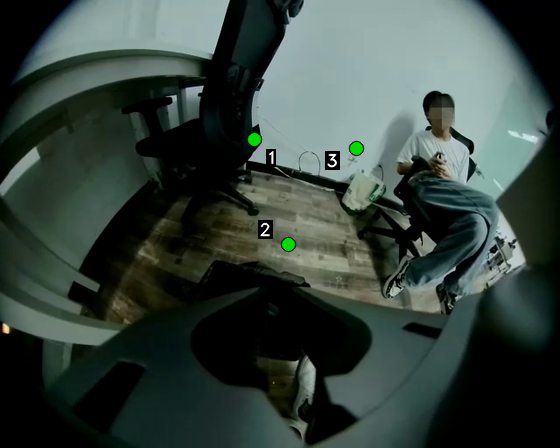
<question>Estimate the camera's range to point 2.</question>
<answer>73.4 cm from the camera.</answer>
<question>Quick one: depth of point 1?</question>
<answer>The depth is 58.4 cm.</answer>
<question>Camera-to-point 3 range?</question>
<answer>Roughly 88.2 cm.</answer>
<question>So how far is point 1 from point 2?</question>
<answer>Roughly 58.2 cm in a straight line.</answer>
